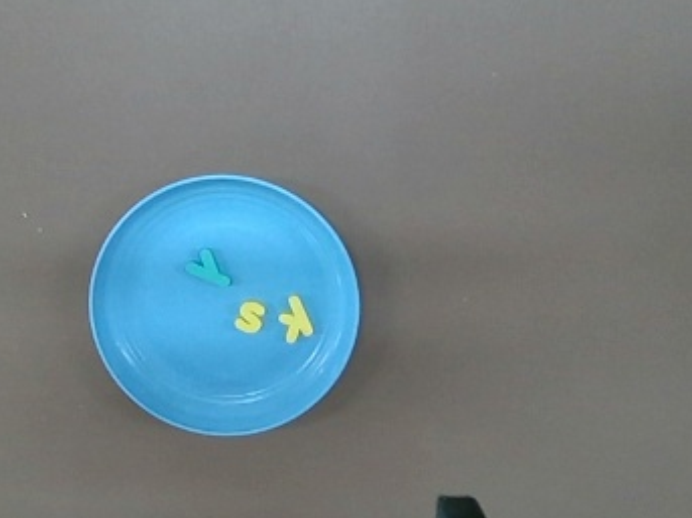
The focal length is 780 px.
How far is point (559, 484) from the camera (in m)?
0.61
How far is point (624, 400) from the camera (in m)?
0.60
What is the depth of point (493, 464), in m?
0.61
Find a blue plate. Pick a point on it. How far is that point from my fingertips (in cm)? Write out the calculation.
Where the fingertips would meet: at (207, 513), depth ~ 16.4 cm
Blue plate: at (224, 309), depth ~ 59.1 cm
Forward = object depth - fingertip depth = 59.1 - 16.4 = 42.7 cm
Right of the fingertips ~ -1.3 cm
Down from the fingertips ~ 0.6 cm
Straight-line distance = sqrt(forward**2 + right**2 + down**2) = sqrt(42.7**2 + (-1.3)**2 + 0.6**2) = 42.7 cm
